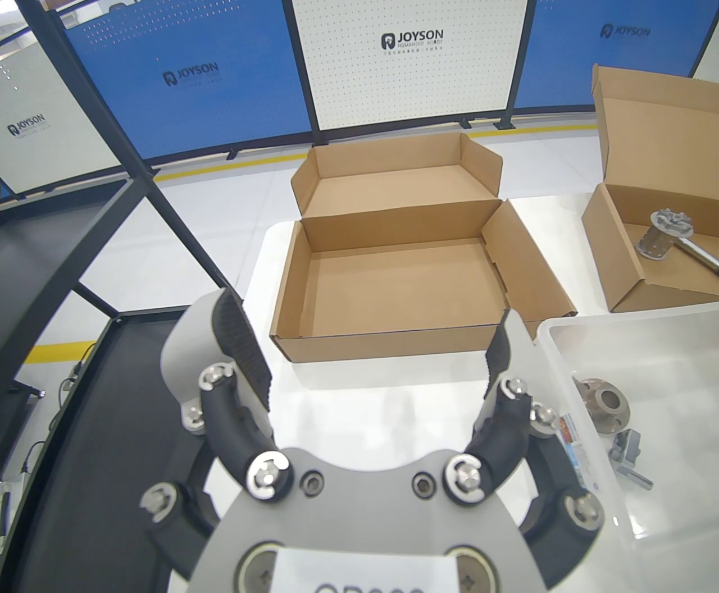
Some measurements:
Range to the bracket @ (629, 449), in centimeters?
roughly 23.1 centimeters
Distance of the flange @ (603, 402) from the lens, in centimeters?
roughly 25.6 centimeters
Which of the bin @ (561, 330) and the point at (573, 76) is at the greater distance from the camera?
the point at (573, 76)
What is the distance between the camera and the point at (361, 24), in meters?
roughly 1.455 meters
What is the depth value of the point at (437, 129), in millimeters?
roughly 1923 millimeters
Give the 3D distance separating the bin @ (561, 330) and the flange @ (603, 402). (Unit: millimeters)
roughly 97 millimeters
